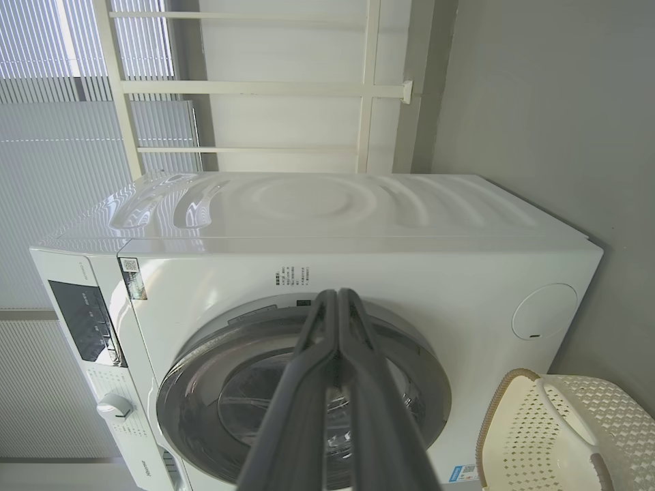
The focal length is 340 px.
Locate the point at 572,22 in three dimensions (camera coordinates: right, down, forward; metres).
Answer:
(0.396, -0.359, 0.519)

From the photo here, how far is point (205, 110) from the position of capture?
982 millimetres

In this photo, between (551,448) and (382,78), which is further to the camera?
(382,78)

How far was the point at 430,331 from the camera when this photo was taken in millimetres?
492

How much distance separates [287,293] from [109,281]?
0.737 ft

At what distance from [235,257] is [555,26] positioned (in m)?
0.66

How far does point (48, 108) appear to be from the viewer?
0.96 meters

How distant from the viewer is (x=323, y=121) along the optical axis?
1.03 meters

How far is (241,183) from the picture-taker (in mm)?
612

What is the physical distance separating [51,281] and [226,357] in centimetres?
24.1

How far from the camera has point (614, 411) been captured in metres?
0.39

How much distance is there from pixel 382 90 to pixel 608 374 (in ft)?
2.81

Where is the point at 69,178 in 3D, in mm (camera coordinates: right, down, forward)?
(-820, -214, 1048)

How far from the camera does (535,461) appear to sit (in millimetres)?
562

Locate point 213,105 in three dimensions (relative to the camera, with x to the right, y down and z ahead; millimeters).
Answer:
(-337, -416, 988)

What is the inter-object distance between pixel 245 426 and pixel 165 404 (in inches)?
6.50

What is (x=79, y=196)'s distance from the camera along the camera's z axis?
108.5cm

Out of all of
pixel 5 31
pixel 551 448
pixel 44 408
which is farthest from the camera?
pixel 44 408

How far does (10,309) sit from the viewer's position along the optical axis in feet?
4.10

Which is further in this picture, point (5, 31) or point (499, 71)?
point (5, 31)

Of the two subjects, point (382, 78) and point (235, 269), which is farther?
point (382, 78)

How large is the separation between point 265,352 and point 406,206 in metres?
0.31

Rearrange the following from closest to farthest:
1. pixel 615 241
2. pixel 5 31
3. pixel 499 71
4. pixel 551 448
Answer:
pixel 615 241
pixel 551 448
pixel 499 71
pixel 5 31
